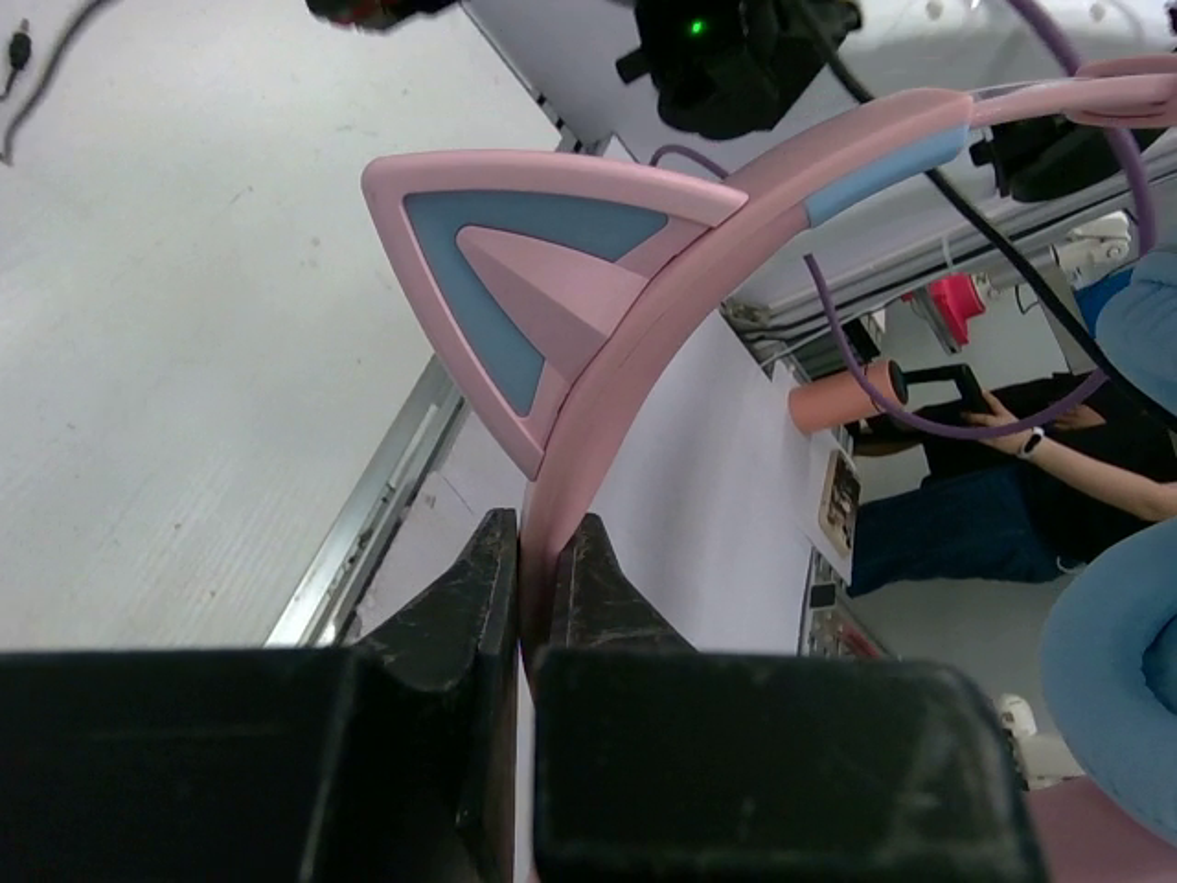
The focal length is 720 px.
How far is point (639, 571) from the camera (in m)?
0.626
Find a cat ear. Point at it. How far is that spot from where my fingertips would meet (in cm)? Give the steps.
Where the fingertips would meet: pixel (548, 530), depth ~ 14.9 cm
Cat ear: pixel (521, 252), depth ~ 10.5 cm
Forward = object depth - fingertip depth = 10.5 - 14.9 = -4.4 cm
Right of the fingertips ~ -0.2 cm
Down from the fingertips ~ -4.5 cm
Total distance = sqrt(forward**2 + right**2 + down**2) = sqrt((-4.4)**2 + (-0.2)**2 + (-4.5)**2) = 6.3 cm
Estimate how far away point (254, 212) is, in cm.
43.6
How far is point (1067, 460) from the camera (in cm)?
146.9
